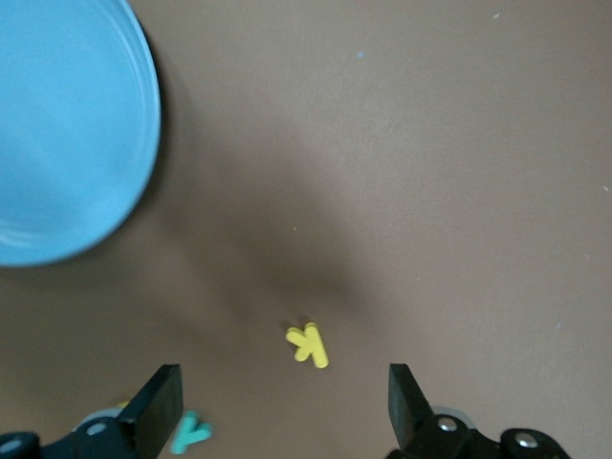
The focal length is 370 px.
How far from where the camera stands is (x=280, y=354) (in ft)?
0.901

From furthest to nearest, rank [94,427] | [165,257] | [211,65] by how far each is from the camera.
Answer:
[165,257], [211,65], [94,427]

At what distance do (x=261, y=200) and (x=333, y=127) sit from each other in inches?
2.64

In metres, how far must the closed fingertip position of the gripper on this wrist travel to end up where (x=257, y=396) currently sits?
0.136

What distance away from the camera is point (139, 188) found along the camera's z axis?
221 mm

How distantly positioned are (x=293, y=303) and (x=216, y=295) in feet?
0.180

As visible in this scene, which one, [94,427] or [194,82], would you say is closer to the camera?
[94,427]

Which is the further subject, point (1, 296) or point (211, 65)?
point (1, 296)

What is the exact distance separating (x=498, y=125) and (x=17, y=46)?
0.996ft

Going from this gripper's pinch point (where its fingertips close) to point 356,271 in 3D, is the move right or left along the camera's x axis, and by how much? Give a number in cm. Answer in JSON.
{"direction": "right", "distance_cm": 4.3}

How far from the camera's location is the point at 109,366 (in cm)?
27.5

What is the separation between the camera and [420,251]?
0.258m

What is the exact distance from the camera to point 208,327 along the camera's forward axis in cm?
26.9

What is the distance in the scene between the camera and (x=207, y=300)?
0.869ft

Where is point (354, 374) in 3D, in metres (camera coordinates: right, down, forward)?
(0.034, 0.106, 0.278)

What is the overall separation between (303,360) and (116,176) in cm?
18.2

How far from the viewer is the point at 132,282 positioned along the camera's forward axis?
0.857 ft

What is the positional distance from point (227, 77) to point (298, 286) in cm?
14.6

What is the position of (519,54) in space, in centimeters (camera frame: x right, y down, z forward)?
(13.2, -11.3, 23.0)

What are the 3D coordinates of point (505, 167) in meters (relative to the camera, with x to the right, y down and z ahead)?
(0.131, -0.044, 0.245)

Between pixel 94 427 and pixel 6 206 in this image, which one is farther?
pixel 6 206

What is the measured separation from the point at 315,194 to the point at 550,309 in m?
0.191

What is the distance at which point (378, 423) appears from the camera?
0.288 metres

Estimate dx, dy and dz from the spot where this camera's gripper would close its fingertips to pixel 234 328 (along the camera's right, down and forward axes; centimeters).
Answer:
(-4.4, 0.7, 10.5)

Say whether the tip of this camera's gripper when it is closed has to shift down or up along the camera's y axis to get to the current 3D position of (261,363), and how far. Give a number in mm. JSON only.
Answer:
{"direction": "down", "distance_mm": 35}

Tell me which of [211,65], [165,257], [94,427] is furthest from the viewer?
[165,257]

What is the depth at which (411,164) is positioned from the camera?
245mm
